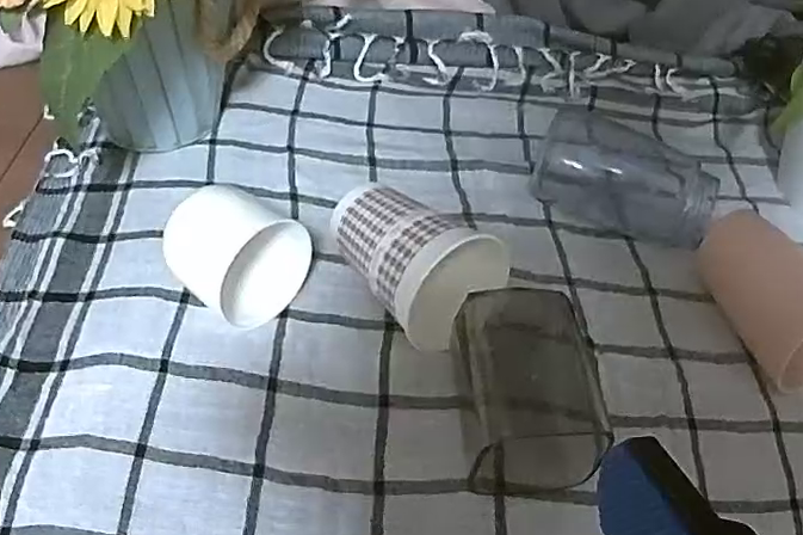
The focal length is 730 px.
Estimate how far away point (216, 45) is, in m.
0.476
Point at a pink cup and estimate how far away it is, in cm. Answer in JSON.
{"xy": [779, 297], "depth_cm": 34.7}
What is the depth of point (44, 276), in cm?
43.7
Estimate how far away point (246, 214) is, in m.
0.385
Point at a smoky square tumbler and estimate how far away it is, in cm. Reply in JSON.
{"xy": [529, 387], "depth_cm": 31.1}
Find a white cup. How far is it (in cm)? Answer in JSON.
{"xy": [239, 252], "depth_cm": 37.2}
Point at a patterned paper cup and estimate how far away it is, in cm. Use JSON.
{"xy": [418, 258], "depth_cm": 36.5}
